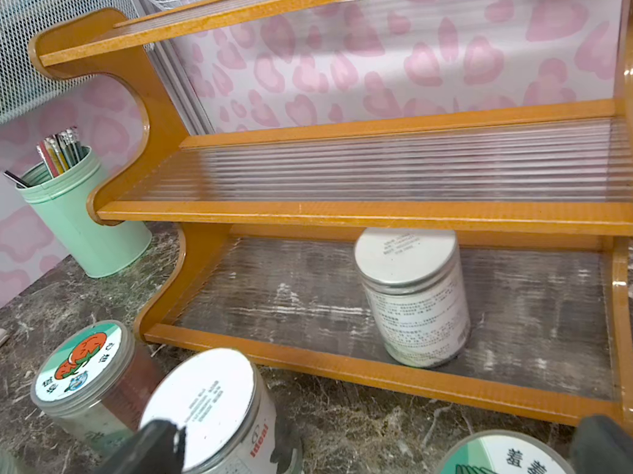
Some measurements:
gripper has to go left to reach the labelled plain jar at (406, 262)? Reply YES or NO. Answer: NO
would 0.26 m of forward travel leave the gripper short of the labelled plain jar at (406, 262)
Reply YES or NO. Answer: NO
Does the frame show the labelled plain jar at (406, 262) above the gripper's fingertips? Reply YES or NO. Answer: YES
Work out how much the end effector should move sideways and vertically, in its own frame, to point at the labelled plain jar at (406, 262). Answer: right: 0.025 m, then down: 0.090 m
